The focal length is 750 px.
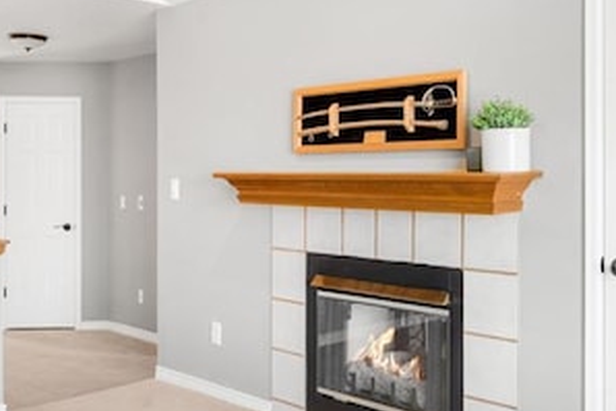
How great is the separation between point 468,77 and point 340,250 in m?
1.07

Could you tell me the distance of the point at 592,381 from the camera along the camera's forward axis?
261 cm

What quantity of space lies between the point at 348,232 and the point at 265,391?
105cm

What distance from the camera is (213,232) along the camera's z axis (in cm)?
431

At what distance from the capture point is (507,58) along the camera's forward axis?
2826 mm

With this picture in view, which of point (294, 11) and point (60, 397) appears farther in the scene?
point (60, 397)

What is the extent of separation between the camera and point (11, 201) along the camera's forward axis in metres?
6.53

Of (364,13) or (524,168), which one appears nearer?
(524,168)

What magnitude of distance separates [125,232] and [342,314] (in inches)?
130

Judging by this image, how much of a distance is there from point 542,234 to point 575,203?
0.18 metres

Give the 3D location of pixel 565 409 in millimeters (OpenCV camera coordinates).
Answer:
(944, 746, 2707)

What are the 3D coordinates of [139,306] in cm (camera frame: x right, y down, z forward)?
(-135, 81, 627)

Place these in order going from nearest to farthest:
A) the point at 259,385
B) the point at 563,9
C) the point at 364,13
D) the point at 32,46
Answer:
the point at 563,9, the point at 364,13, the point at 259,385, the point at 32,46

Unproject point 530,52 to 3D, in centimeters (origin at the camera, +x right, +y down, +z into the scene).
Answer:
(84, -58, 275)

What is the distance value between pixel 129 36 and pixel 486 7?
123 inches

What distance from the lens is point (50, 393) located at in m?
4.59

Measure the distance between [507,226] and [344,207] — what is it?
0.81 m

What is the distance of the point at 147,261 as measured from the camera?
618 cm

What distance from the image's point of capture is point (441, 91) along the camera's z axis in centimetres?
307

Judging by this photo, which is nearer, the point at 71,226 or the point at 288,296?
the point at 288,296

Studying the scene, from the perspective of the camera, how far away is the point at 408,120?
124 inches

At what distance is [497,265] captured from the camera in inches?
114

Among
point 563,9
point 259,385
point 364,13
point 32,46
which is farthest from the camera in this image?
point 32,46
